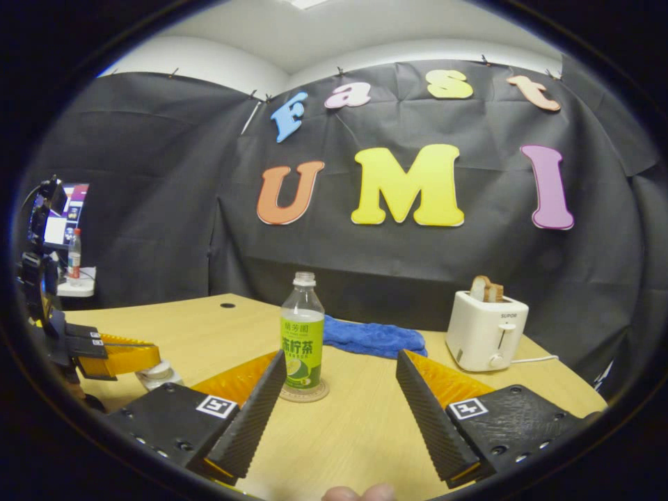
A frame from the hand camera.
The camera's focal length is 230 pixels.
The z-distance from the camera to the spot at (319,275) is 75.1 cm.
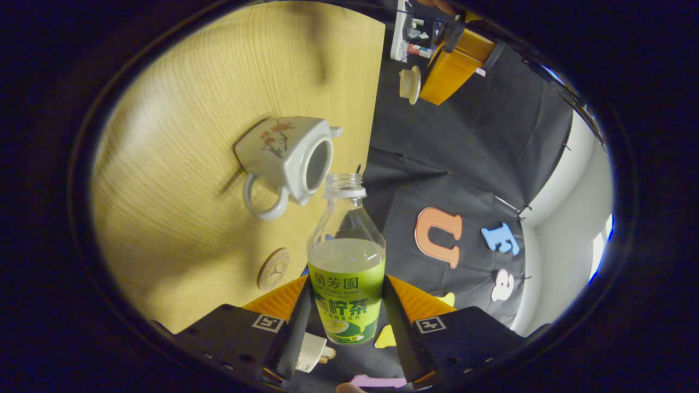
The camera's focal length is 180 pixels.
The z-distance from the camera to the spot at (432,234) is 78.4 cm.
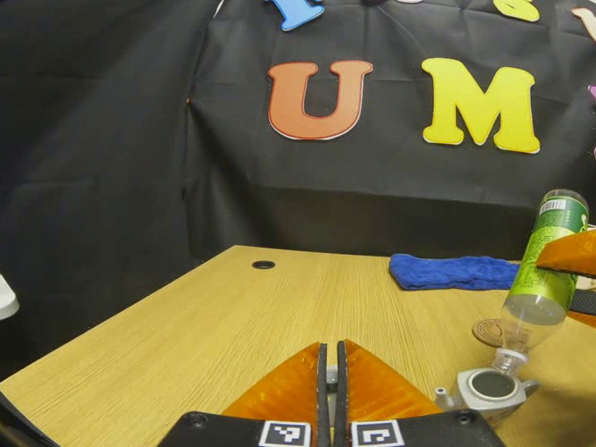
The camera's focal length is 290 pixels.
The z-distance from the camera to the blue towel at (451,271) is 54.0 cm.
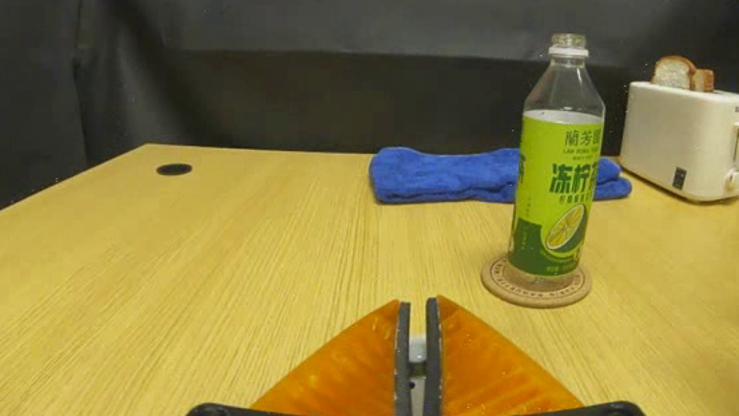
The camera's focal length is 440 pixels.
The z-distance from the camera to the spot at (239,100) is 71.0 cm.
